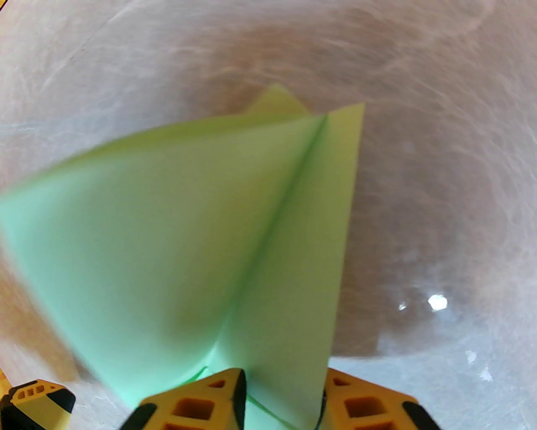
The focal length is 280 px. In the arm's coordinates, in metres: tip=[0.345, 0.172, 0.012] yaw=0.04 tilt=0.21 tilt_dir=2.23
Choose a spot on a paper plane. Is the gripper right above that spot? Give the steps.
Paper plane: at (201, 234)
Spot straight below the gripper: (280, 372)
Offset right in the image ≈ -0.025 m
Offset up in the image ≈ 0.047 m
Image right, in the arm's axes = (cos(yaw), sin(yaw)) = (cos(0.04), sin(0.04)) = (0.999, 0.040)
Image up, in the arm's axes = (-sin(yaw), cos(yaw)) = (-0.040, 0.999)
Move = offset right × image right + offset up × image up = -0.025 × (0.999, 0.040) + 0.047 × (-0.040, 0.999) = (-0.027, 0.046) m
Target = tip + move = (0.345, 0.172) + (-0.027, 0.046) = (0.318, 0.218) m
Length of the move = √((-0.027)² + 0.046²) = 0.053 m
Lined up (within 0.02 m)? 0.053 ≥ 0.02, so no
